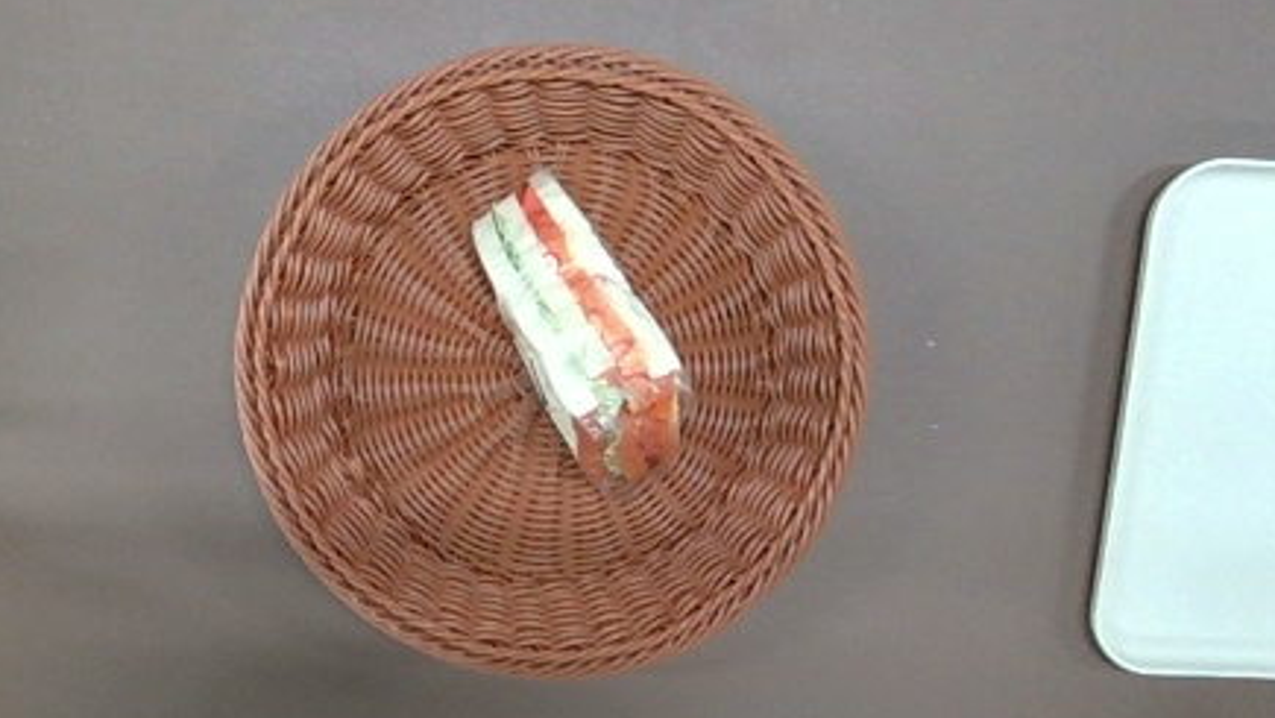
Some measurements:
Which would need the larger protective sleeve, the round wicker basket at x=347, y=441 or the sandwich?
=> the round wicker basket
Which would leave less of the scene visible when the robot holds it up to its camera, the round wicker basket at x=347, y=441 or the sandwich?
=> the round wicker basket
